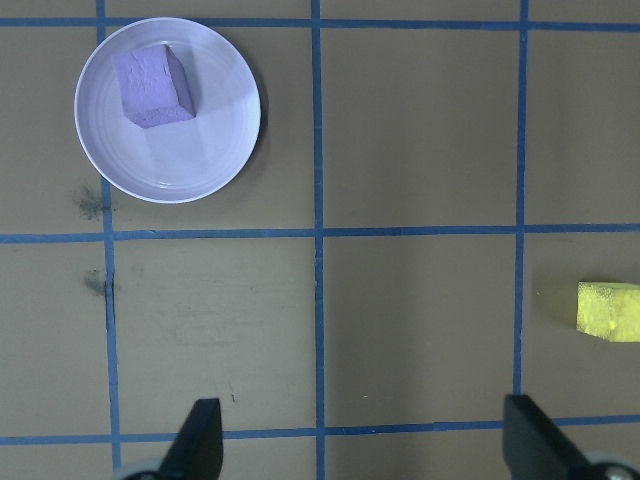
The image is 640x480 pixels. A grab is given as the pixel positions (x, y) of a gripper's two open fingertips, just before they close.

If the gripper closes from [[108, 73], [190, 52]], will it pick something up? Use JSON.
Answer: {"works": true}

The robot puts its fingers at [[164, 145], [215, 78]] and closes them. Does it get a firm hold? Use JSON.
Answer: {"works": false, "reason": "slips"}

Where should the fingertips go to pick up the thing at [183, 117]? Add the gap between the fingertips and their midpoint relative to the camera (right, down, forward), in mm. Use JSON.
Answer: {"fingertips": [[119, 102], [194, 79]], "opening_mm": 83, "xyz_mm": [-179, -155, 490]}

